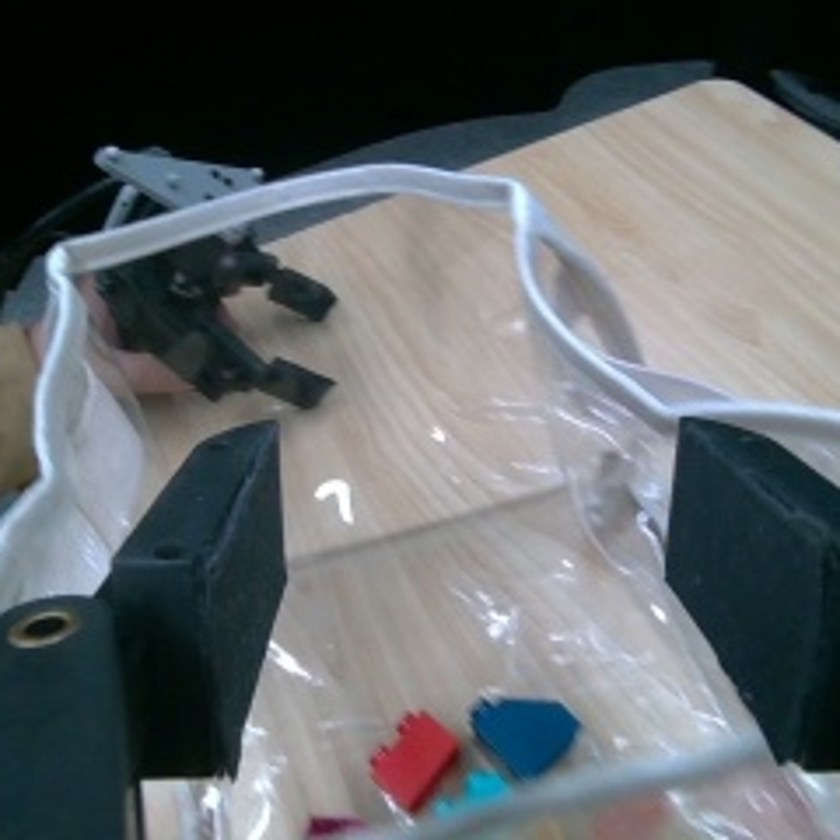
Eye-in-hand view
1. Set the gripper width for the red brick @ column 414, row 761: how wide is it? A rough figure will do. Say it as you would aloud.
three centimetres
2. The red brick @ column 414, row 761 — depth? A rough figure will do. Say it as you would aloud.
twenty-nine centimetres
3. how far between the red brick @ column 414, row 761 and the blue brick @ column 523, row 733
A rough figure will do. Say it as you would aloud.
four centimetres
